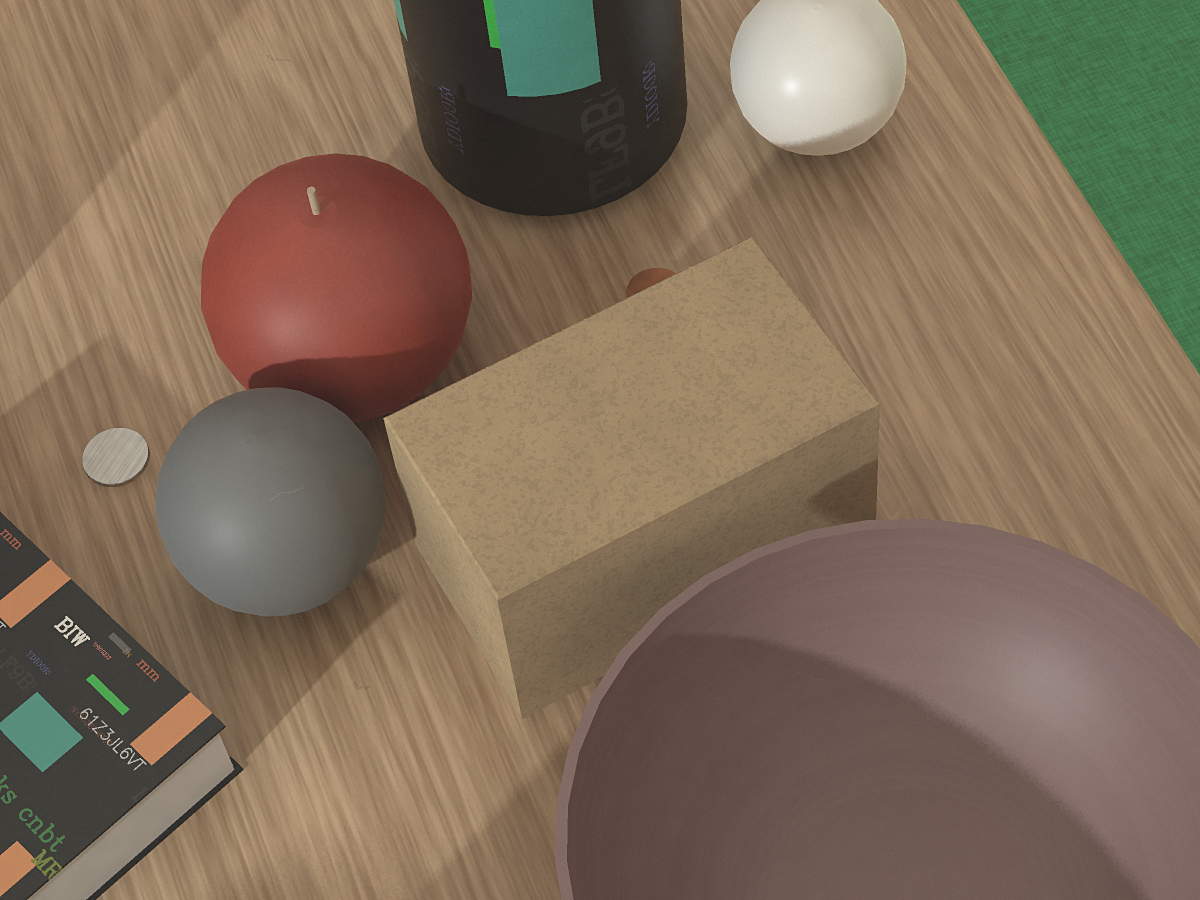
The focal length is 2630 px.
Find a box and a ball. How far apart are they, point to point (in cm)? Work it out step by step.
Box: at (631, 465), depth ≈ 72.0 cm
Ball: at (270, 501), depth ≈ 73.3 cm
Gap in the image plane ≈ 10.1 cm
Depth gap = 73.3 - 72.0 = 1.3 cm
Straight-line distance = sqrt(gap in the image plane^2 + depth gap^2) = sqrt(10.1^2 + 1.3^2) = 10.2 cm
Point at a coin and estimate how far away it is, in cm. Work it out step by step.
Position in the image: (115, 457)
Opposite edges: (82, 457), (149, 457)
Apparent span = 149 - 82 = 67 px
Actual span ≈ 2.1 cm
Distance from the camera = focal length * actual span / apparent span = 2630 * 2.1 / 67 = 82.4 cm
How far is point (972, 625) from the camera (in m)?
0.730
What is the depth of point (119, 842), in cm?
73.1
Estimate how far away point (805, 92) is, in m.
0.823
